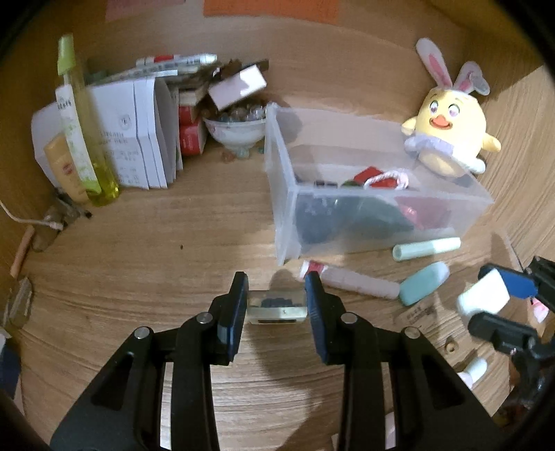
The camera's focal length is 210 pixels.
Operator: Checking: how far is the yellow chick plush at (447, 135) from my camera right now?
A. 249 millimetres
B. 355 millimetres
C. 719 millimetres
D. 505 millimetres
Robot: A
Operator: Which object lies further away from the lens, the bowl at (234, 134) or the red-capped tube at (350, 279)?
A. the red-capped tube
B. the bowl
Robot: B
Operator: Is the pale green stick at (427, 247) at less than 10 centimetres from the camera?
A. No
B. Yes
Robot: A
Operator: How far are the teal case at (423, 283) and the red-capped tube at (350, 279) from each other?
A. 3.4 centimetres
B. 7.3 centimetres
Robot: B
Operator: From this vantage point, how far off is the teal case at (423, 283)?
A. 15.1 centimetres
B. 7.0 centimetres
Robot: A
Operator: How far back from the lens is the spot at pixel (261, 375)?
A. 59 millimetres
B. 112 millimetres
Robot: B
